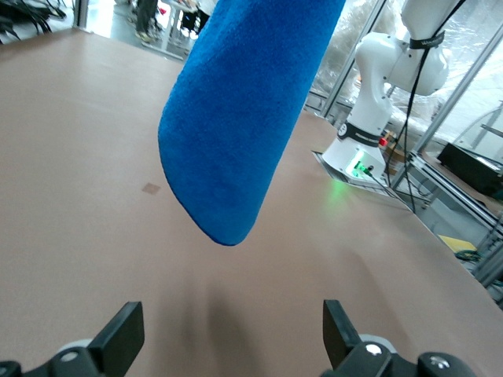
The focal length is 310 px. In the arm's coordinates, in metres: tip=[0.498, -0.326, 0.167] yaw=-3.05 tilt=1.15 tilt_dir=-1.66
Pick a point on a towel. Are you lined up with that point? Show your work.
Towel: at (233, 109)
Going straight down, the gripper lands: below the picture
Offset right in the picture ≈ -0.030 m
Offset up in the picture ≈ 0.096 m
Picture right, in the arm's axes = (cos(yaw), sin(yaw)) = (cos(-3.05), sin(-3.05)) = (-0.996, -0.091)
Picture up, in the arm's axes = (-sin(yaw), cos(yaw)) = (0.091, -0.996)
Move = offset right × picture right + offset up × picture up = -0.030 × (-0.996, -0.091) + 0.096 × (0.091, -0.996) = (0.039, -0.093) m
Target = tip + move = (0.498, -0.326) + (0.039, -0.093) = (0.537, -0.419) m
Distance to move = √(0.039² + (-0.093)²) = 0.101 m
Lined up (within 0.02 m)? 0.101 ≥ 0.02, so no
